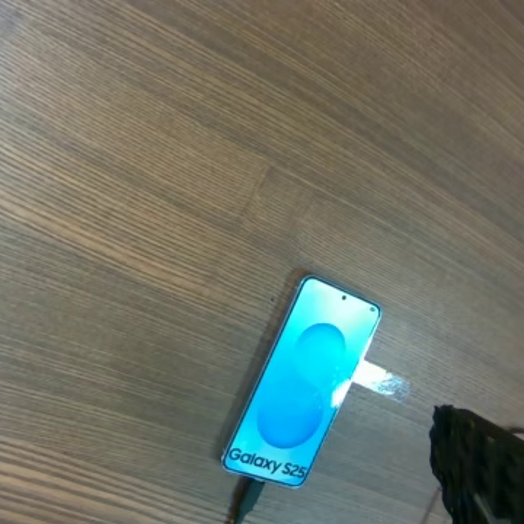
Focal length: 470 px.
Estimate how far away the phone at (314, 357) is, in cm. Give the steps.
True span ≈ 14.5 cm
Opposite edges: (260, 480), (344, 291)
Span in the image = √((344 − 260)² + (480 − 291)²) = 207 px
Depth = focal length × true span ÷ span in the image = 470 × 14.5 ÷ 207 = 32.9 cm
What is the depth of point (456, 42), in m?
0.34
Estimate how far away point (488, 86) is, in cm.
35.1
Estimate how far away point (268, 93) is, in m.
0.30
